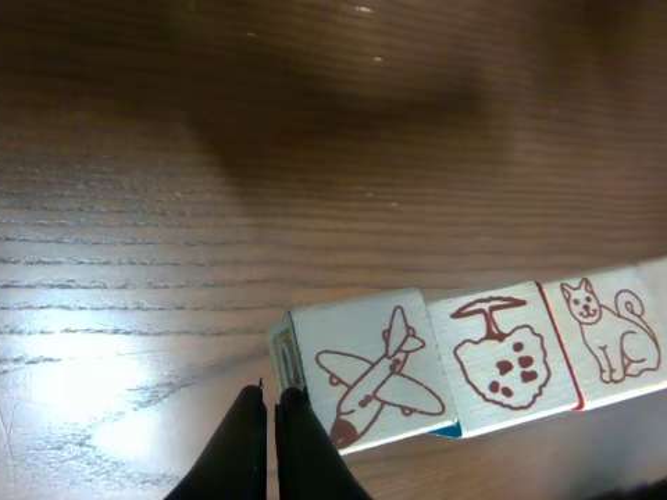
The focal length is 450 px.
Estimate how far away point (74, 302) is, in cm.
15.2
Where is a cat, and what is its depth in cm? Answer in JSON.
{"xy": [617, 332], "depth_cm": 10.8}
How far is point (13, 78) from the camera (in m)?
0.126
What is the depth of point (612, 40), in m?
0.215
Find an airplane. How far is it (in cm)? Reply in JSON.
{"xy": [375, 382], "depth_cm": 8.8}
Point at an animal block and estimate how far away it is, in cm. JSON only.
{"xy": [512, 384], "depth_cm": 9.7}
